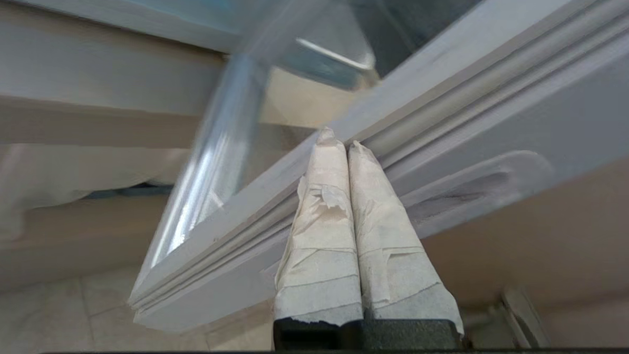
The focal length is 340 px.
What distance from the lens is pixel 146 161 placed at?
706 mm

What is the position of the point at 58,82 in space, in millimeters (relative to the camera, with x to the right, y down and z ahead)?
(-244, -90, 325)

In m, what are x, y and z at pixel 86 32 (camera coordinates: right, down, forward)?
(-0.244, -0.154, 0.365)

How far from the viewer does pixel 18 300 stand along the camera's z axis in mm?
899

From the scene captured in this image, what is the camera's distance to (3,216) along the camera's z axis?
2.006 feet

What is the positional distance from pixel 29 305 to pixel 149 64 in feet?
2.920

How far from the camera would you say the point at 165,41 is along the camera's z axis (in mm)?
440

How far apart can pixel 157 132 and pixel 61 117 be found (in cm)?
10.7

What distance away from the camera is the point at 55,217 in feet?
2.282

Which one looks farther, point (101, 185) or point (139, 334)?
point (139, 334)

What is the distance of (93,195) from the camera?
760mm

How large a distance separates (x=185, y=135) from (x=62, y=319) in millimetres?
839

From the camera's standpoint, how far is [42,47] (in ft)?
1.077

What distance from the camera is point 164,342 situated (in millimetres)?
1088

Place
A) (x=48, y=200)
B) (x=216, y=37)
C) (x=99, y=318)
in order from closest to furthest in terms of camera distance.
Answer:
(x=216, y=37) < (x=48, y=200) < (x=99, y=318)

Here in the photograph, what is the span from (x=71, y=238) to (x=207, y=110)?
0.504m

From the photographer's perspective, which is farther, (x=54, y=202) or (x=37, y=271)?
(x=37, y=271)

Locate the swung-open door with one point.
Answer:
[451, 144]
